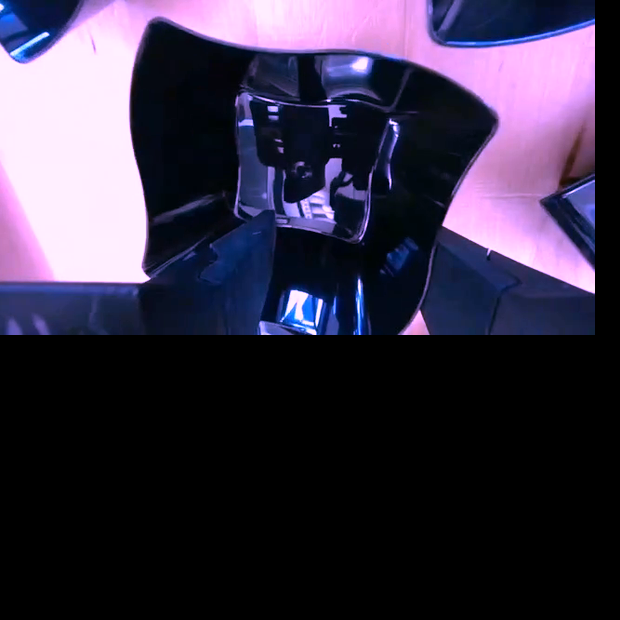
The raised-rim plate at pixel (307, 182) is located 2.0 cm from the end effector's fingertips.
